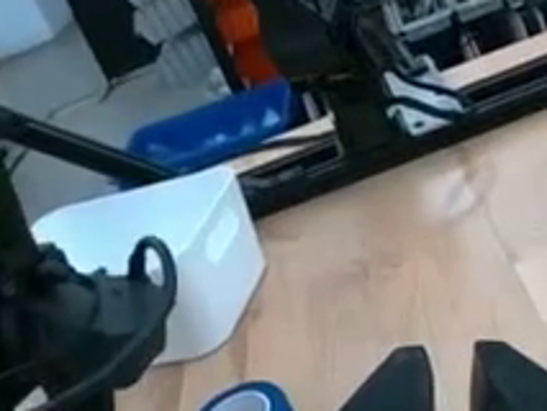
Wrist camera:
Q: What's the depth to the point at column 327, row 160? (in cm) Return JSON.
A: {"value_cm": 75.4}
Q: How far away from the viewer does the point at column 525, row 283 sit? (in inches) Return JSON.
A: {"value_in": 19.8}
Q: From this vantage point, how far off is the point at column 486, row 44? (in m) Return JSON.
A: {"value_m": 2.283}
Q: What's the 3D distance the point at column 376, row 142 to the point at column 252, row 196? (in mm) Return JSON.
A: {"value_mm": 118}
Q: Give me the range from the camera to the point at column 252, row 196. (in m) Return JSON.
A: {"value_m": 0.741}
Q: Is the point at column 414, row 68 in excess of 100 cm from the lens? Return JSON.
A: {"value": false}
